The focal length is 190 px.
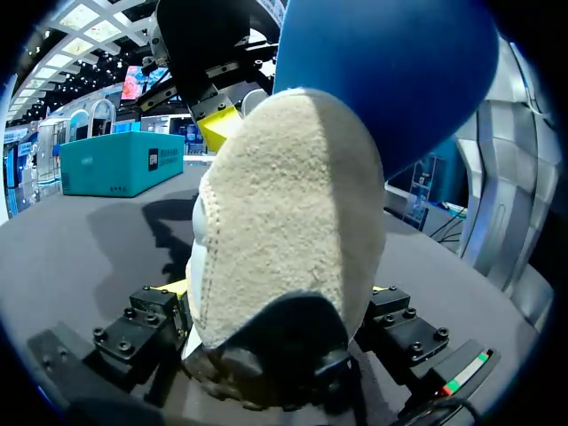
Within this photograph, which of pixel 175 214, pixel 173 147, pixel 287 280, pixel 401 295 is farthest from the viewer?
pixel 173 147

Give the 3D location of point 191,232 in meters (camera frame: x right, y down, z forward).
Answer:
(-0.110, 0.026, 0.219)

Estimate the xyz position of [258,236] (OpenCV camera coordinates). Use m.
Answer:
(-0.005, 0.006, 0.044)

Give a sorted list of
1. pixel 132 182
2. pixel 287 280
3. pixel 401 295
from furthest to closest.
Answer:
pixel 132 182
pixel 401 295
pixel 287 280

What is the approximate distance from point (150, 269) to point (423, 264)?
0.322 meters

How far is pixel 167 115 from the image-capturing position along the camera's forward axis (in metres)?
4.097

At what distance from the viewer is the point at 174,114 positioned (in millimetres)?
4154

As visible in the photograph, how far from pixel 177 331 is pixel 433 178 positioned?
2.430 meters

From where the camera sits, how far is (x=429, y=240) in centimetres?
27.4

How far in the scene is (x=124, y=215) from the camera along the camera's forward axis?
229 millimetres

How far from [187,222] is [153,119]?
587.1 cm

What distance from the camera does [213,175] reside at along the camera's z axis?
0.048 m

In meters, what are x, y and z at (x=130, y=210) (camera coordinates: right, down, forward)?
(-0.252, -0.003, 0.247)

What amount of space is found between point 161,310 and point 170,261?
0.385ft

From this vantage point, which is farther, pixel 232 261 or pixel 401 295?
pixel 401 295

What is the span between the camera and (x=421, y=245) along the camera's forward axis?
0.254 metres

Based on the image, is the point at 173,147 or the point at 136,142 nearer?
the point at 136,142

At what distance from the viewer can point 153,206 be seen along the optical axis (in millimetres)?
284

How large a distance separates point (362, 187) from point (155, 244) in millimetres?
212

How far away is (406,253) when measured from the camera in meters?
0.224

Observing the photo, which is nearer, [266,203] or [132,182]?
[266,203]

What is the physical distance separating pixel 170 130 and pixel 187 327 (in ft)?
18.407

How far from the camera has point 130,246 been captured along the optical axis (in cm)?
16.2
